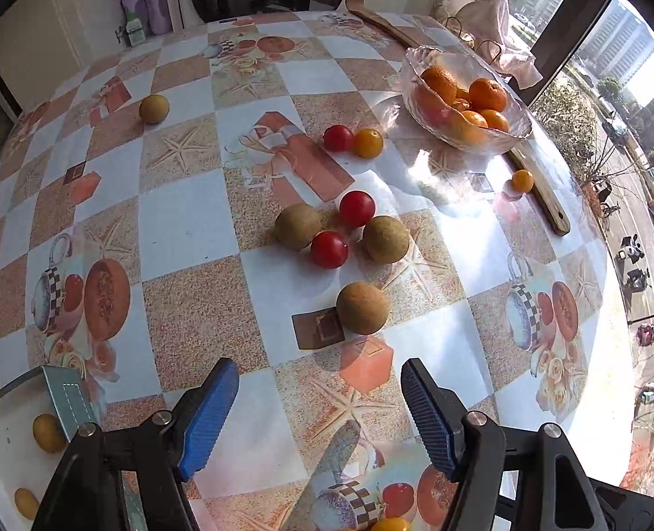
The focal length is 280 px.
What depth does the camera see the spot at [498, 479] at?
4.3 cm

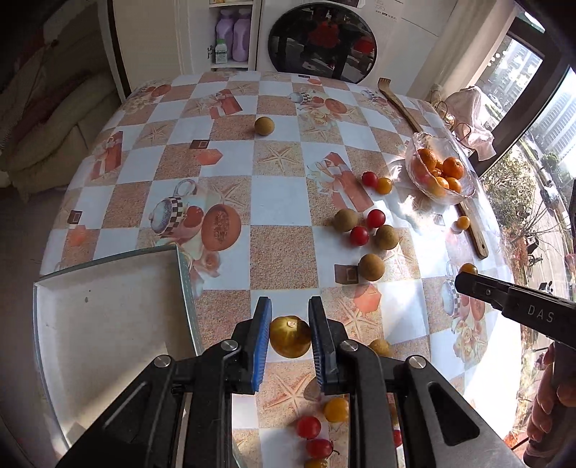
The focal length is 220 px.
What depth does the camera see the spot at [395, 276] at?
22.1 cm

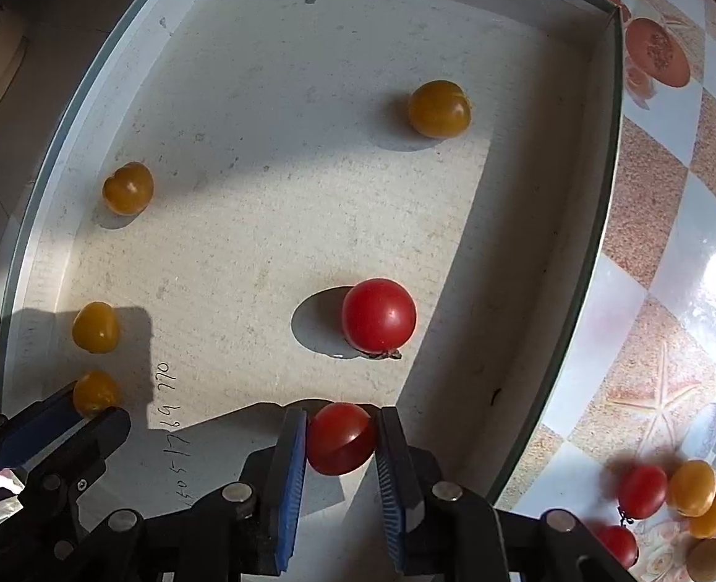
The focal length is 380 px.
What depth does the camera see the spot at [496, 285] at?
12.3 cm

